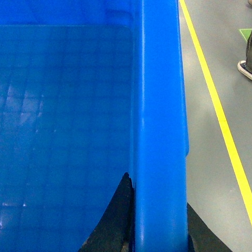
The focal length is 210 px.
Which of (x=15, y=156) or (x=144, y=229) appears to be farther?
(x=15, y=156)

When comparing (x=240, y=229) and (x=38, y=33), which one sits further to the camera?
(x=240, y=229)

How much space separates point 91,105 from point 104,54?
69mm

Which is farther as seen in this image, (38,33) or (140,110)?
(38,33)

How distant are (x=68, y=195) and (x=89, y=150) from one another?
0.164ft

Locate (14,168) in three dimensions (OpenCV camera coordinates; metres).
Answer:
(-0.121, 0.046, 0.227)

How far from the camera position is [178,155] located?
69 mm

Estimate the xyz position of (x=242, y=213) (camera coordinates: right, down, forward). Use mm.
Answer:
(617, 468, 1093)

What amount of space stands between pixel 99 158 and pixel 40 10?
7.65 inches

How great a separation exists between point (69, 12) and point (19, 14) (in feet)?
0.206

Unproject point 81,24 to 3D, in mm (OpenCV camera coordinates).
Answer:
(-58, -132, 275)

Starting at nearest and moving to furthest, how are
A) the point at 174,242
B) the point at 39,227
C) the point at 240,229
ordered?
the point at 174,242 → the point at 39,227 → the point at 240,229

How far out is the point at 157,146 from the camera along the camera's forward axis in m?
0.070

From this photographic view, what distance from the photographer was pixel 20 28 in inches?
10.96

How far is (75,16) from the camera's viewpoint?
0.868 ft

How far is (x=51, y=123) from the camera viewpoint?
242 mm

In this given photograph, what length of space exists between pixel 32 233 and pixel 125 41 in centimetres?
24.1

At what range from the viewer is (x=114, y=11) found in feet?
0.834

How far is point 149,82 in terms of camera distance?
3.00 inches

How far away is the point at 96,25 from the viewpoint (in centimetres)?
27.4

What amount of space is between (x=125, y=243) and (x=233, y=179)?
51.47 inches

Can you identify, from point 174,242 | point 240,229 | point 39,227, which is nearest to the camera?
point 174,242

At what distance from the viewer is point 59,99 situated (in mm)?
252
